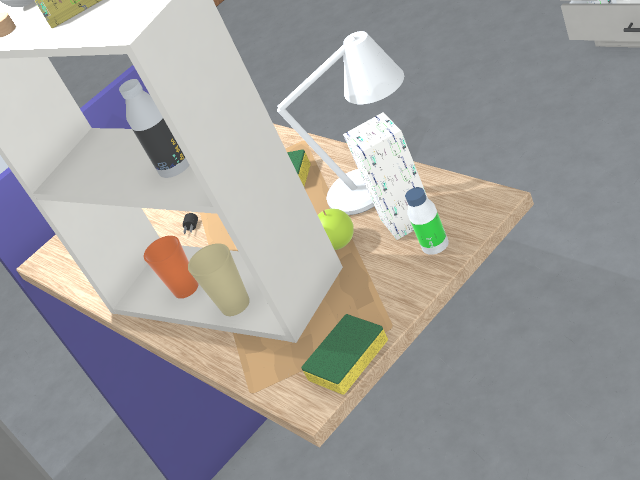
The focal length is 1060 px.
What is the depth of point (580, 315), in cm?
253.4
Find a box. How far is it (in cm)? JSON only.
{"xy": [385, 170], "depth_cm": 163.6}
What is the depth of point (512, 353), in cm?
252.4
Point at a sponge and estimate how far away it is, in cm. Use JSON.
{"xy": [344, 353], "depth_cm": 152.4}
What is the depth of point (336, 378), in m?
1.493
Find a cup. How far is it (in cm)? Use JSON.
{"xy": [220, 278], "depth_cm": 164.3}
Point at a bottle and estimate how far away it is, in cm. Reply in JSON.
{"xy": [426, 222], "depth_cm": 161.6}
